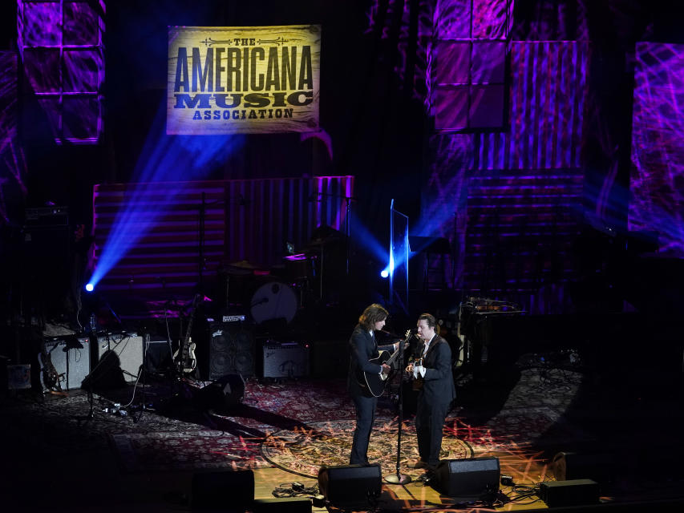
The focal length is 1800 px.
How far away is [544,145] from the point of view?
29.8 meters

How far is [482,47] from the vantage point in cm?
2864

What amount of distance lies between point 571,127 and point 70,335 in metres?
10.2

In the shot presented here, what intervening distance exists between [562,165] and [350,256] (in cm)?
431

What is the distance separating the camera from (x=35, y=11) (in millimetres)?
27666

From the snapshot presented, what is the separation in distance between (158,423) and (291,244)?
24.8 feet

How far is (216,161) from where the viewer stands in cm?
2916

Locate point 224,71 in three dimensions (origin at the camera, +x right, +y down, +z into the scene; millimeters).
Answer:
(-1835, -2897, 28207)

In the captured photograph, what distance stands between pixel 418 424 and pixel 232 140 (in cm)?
1216

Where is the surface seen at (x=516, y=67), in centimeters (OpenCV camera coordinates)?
(283, -306, 2917)

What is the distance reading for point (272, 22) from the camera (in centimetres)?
2838

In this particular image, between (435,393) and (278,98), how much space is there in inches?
473

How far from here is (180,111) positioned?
92.9ft

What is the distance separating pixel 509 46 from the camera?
28.8m

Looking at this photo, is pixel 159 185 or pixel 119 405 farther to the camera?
pixel 159 185

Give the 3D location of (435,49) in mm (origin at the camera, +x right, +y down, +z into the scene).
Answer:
(1486, -3311, 28731)

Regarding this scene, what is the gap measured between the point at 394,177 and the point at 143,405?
8.98 metres

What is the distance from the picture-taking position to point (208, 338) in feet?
80.2

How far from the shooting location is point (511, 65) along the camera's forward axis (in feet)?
95.4

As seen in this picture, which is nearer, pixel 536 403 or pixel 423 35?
pixel 536 403
